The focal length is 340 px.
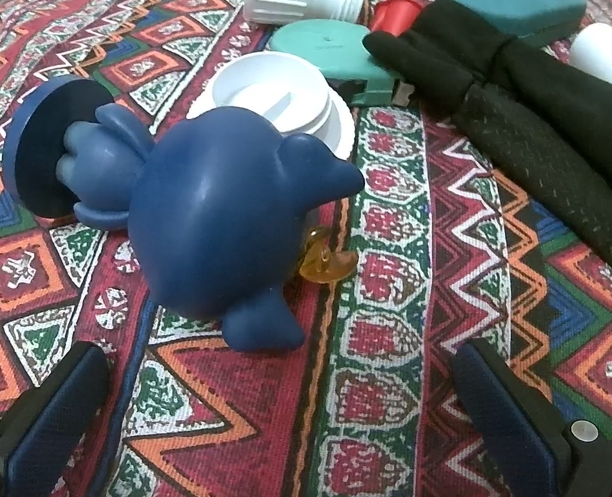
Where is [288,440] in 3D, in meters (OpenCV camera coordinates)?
(-0.004, 0.055, 0.085)

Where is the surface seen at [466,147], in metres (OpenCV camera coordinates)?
(0.074, -0.044, 0.138)

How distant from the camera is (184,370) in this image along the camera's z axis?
91mm

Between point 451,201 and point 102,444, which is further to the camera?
point 451,201

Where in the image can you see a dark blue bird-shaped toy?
(221, 232)

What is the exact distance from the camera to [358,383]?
0.094 metres

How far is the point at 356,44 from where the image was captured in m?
0.139

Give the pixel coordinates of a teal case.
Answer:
(512, 2)

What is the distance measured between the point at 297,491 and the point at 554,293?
115 millimetres

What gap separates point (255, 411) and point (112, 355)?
4.7cm

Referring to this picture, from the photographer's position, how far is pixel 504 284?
4.31 inches

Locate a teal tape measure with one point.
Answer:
[331,46]

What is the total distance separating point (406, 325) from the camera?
0.102 m

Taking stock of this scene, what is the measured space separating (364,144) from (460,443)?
116 millimetres

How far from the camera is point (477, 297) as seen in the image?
0.351ft

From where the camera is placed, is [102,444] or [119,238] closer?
[102,444]

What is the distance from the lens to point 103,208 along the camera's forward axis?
0.308 feet

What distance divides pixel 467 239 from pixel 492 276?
0.055 feet

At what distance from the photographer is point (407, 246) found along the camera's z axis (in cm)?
11.4
